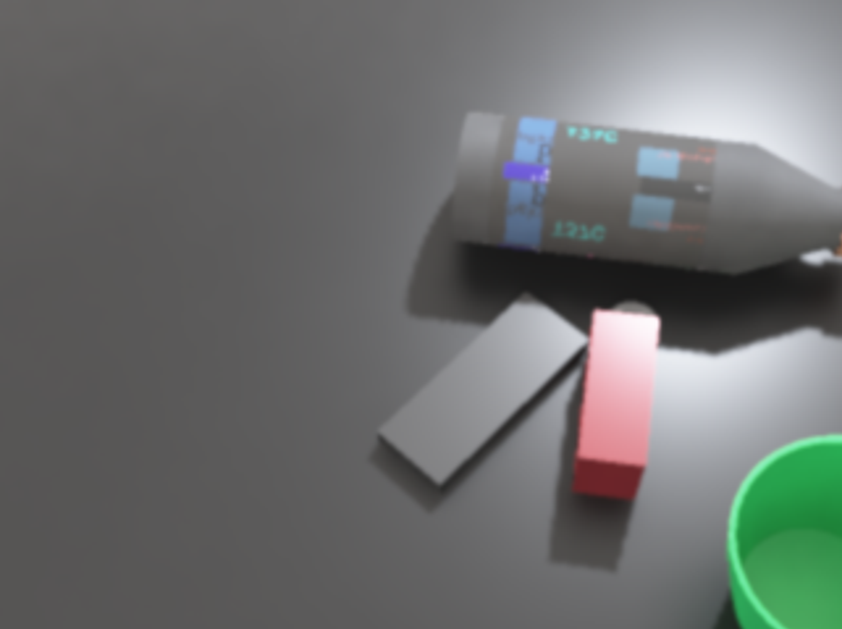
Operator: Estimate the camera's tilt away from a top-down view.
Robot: 32°.
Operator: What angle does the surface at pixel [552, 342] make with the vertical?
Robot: 90°.
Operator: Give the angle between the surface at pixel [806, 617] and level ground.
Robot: 0°.
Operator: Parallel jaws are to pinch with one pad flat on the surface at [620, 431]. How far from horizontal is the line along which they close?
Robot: 90°.
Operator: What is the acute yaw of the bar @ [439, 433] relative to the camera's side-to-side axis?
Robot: 46°.
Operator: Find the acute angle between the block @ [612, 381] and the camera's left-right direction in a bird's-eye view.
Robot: 81°.
